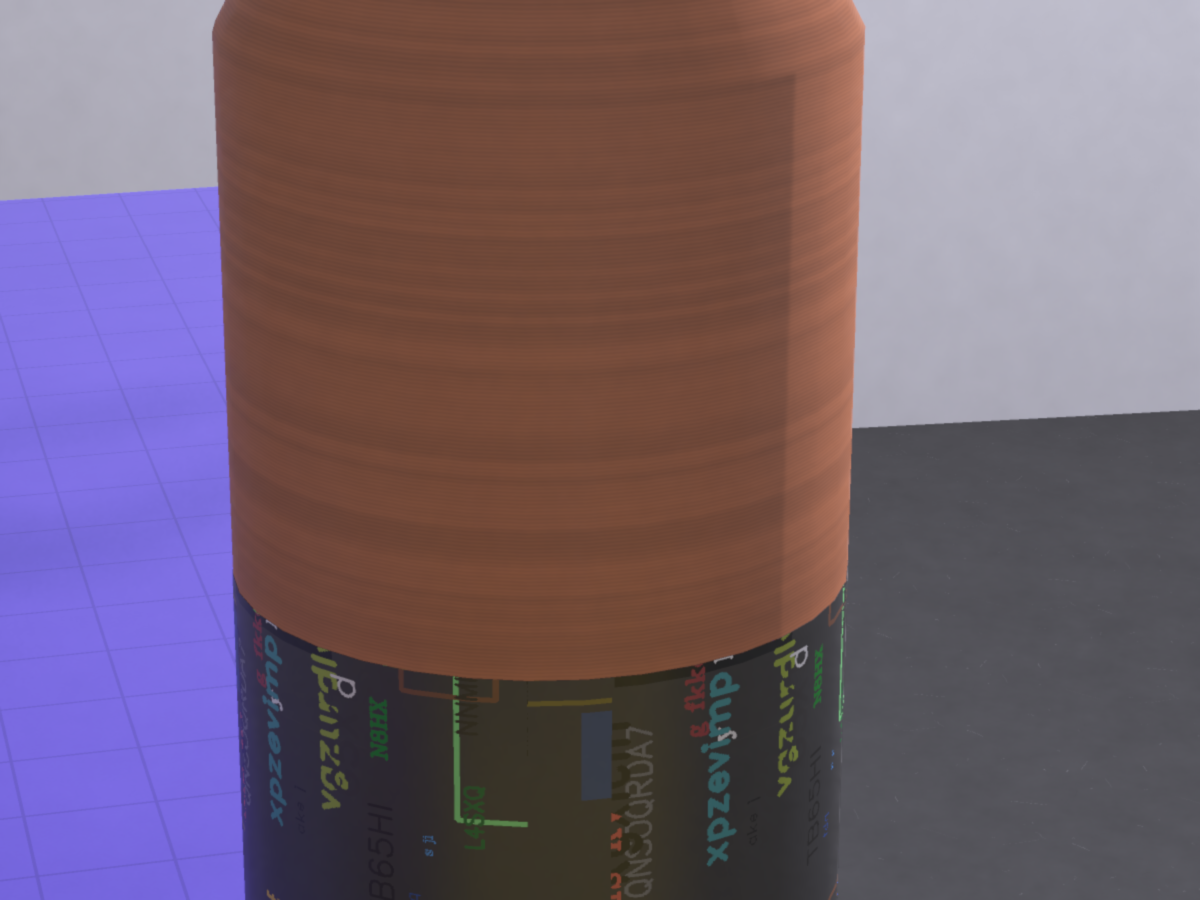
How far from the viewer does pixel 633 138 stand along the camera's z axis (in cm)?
37.8

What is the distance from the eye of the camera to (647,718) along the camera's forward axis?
1.329 feet

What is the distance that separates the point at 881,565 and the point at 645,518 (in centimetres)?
264.1

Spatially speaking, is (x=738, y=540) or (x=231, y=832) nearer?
(x=738, y=540)

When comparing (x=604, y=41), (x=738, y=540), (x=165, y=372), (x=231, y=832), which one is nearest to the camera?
(x=604, y=41)

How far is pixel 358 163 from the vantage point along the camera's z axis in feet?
1.26

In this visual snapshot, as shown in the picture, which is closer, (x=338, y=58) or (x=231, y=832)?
(x=338, y=58)

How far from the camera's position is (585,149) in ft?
1.24

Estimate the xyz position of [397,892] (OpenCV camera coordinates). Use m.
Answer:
(-0.027, 0.060, 0.416)

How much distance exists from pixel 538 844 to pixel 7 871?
0.30 meters

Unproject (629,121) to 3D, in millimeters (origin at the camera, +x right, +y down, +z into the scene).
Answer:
(4, -40, 378)

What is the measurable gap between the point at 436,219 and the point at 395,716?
6.9 cm

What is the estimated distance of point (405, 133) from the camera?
0.38m

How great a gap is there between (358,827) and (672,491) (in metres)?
0.07

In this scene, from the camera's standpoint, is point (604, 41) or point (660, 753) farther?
point (660, 753)

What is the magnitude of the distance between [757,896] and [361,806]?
0.06m

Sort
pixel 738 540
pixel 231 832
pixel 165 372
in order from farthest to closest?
pixel 165 372 > pixel 231 832 > pixel 738 540

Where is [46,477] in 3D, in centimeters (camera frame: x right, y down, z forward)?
(-16.6, 0.8, 92.3)

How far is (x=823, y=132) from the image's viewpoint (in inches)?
15.63

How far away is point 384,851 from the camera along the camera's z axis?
1.360 ft

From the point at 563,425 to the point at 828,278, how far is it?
43 mm

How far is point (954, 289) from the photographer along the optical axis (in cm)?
337.4

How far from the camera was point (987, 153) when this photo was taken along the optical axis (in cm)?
332.8
